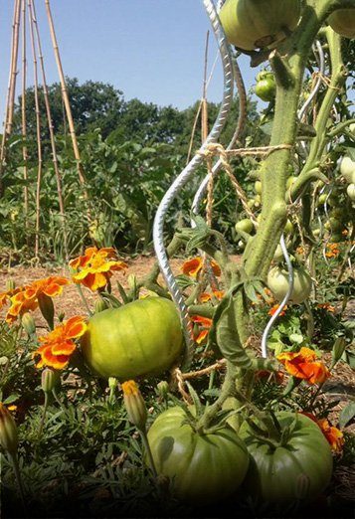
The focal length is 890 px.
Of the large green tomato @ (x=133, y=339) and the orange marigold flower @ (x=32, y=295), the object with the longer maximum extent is the large green tomato.
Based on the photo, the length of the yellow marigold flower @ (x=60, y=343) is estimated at 5.5 centimeters.
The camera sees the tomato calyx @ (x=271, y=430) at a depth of 69.1 centimeters.
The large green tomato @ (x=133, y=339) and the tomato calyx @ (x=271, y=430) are 13.7 centimeters apart.
